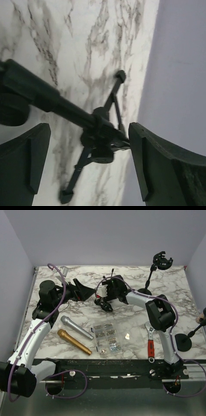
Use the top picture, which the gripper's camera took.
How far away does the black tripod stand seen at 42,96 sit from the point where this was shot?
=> 10.5 centimetres
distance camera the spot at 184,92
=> 33.3 centimetres
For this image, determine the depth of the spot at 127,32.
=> 25.3 centimetres
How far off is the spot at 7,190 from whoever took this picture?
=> 7.5 centimetres
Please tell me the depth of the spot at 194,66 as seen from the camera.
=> 31.7 centimetres
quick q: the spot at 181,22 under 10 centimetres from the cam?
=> no
